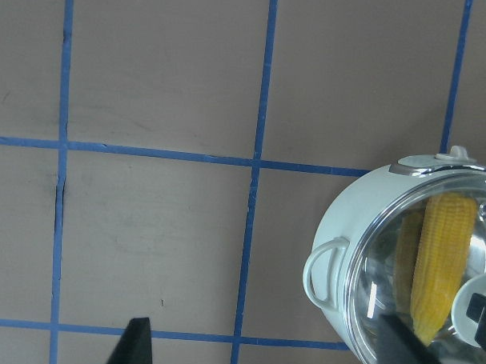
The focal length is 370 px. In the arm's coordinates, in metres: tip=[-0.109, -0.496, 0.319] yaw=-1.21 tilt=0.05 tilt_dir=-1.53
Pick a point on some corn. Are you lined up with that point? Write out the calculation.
Corn: at (449, 220)
Spot straight below the gripper: (230, 206)
Error right in the image ≈ 0.231 m
Error up in the image ≈ -0.003 m
Image right, in the arm's axes = (cos(yaw), sin(yaw)) = (cos(-1.21), sin(-1.21)) = (0.353, -0.936)
Image up, in the arm's axes = (-sin(yaw), cos(yaw)) = (0.936, 0.353)
Move = error right × image right + error up × image up = 0.231 × (0.353, -0.936) + (-0.003) × (0.936, 0.353) = (0.079, -0.217) m
Target = tip + move = (-0.109, -0.496) + (0.079, -0.217) = (-0.030, -0.713) m
Distance to move = √(0.079² + (-0.217)²) = 0.231 m
Lined up (within 0.02 m)? 0.231 ≥ 0.02, so no
